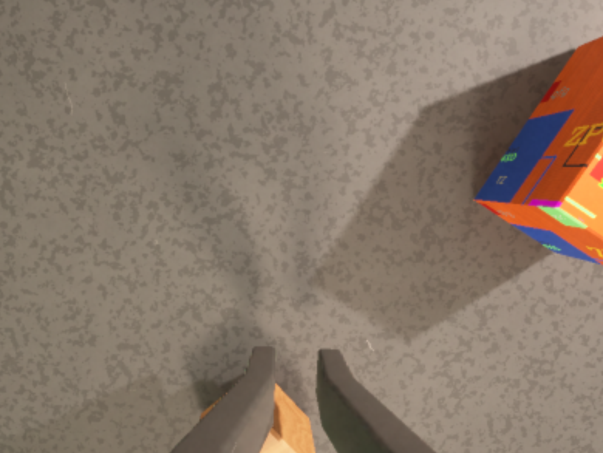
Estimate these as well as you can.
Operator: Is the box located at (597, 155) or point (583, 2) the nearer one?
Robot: The box located at (597, 155)
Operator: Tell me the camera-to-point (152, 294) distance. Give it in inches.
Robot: 6.8 inches
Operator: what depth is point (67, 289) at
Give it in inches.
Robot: 6.6 inches
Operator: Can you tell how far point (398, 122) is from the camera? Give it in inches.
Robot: 6.9 inches
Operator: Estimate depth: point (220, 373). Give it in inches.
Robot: 7.2 inches
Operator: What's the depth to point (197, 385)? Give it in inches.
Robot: 7.1 inches
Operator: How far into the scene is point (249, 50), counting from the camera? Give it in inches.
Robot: 6.4 inches
